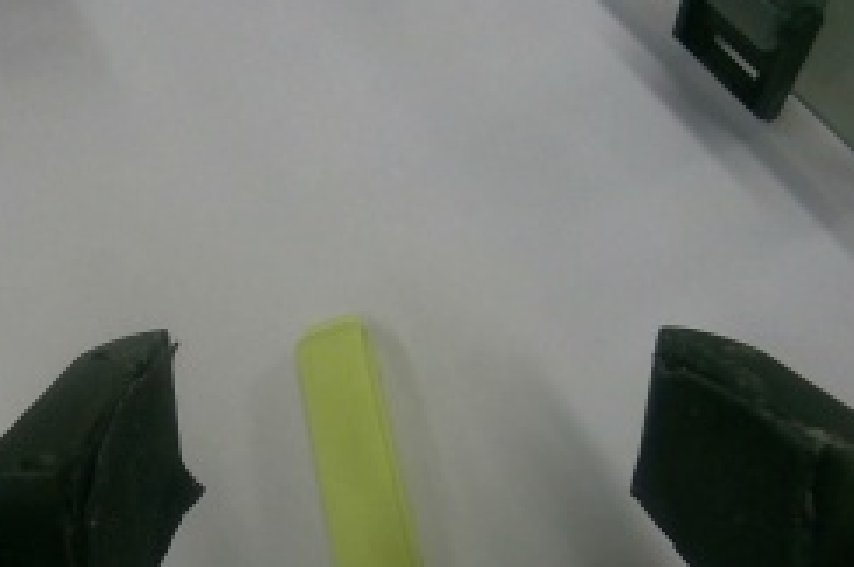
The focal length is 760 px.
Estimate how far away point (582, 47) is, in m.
0.160
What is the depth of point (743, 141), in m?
0.145
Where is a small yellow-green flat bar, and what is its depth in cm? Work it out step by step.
Position in the image: (369, 495)
Endpoints: (322, 515), (407, 495)
Apparent span = √((407 − 322)² + (515 − 495)²) = 87 px
True span ≈ 1.5 cm
Depth = focal length × true span / apparent span = 760 × 1.5 / 87 = 13.1 cm
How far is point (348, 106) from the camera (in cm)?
17.0
